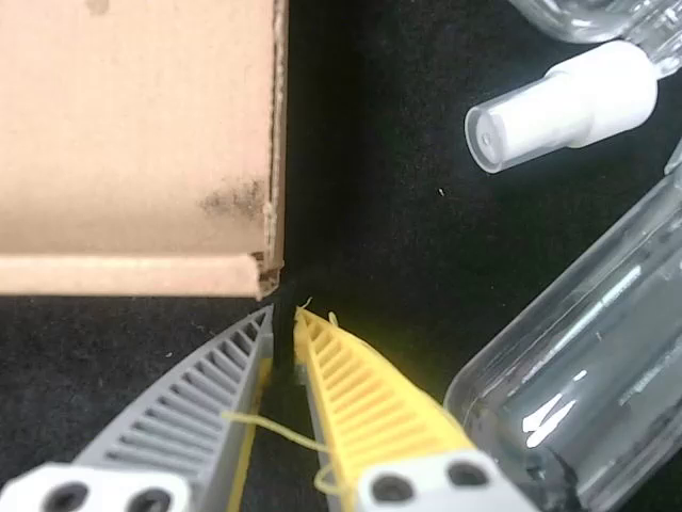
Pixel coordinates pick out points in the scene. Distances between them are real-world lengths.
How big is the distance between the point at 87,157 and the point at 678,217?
170 millimetres

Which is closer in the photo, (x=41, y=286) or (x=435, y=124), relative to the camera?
(x=41, y=286)

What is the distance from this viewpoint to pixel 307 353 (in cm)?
11.4

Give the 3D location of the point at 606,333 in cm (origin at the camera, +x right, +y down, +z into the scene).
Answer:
(7.7, 2.3, 13.5)

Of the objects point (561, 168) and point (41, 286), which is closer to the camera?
point (41, 286)

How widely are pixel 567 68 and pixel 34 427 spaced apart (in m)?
0.174

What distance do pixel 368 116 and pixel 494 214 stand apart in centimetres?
4.6

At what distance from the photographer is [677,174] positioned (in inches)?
5.45

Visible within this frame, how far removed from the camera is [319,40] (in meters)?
0.143

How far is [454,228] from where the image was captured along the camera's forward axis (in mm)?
139

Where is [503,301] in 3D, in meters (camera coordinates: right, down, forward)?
(0.050, 0.015, 0.137)

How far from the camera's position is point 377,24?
0.144m

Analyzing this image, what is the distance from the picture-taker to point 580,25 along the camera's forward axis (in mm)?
138

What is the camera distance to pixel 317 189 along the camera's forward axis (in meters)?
0.140

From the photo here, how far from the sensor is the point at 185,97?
5.55 inches

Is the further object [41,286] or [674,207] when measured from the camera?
[674,207]

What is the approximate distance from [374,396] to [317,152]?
0.073m

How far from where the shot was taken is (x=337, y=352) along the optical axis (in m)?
0.112

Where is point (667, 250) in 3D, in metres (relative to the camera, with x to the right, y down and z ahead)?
(0.095, 0.000, 0.137)

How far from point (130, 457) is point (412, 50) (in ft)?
0.412

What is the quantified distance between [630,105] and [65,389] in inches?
6.60
